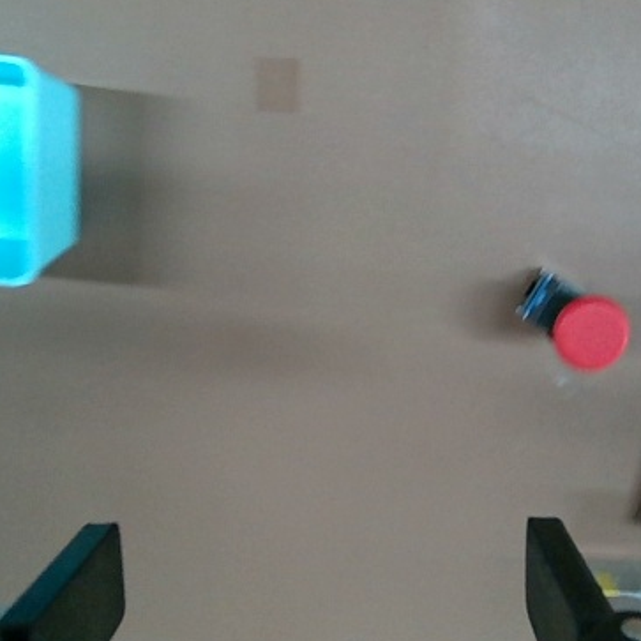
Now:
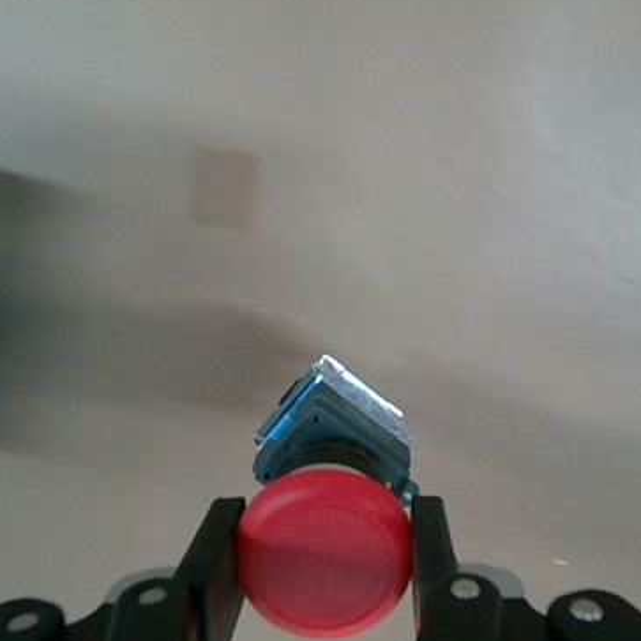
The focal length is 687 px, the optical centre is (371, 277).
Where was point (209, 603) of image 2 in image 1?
on the gripper
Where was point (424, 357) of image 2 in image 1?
[428, 186]
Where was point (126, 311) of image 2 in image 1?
[223, 179]
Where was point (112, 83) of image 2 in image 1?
[195, 24]
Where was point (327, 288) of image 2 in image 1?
[356, 146]
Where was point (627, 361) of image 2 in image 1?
[570, 172]
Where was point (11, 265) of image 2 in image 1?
[143, 157]
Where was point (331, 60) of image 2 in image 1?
out of view
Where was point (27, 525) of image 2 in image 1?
[173, 339]
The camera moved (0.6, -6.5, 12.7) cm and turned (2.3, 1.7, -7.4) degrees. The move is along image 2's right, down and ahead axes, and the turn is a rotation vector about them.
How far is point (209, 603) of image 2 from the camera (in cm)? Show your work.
Match in image 1: it moves with the camera, so can't triangulate
Estimated depth ≈ 12.5 cm
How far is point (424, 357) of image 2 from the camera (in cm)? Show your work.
Match in image 1: (428, 186)
Lens distortion: small
Without the rotation = (428, 186) rotated by (-2.3, -1.7, 7.4) degrees = (417, 221)
Disparity in y = 221 − 357 = -136 px
Pixels from centre = 221 − 277 = -56 px
Depth = (focal length × move down − pixels from centre × move ahead) / disparity = (687 × (-6.5) − (-56) × 12.7) / (-136) = (-4465.5 − (-711.2)) / (-136) = -3754.3 / (-136) = 27.6 cm
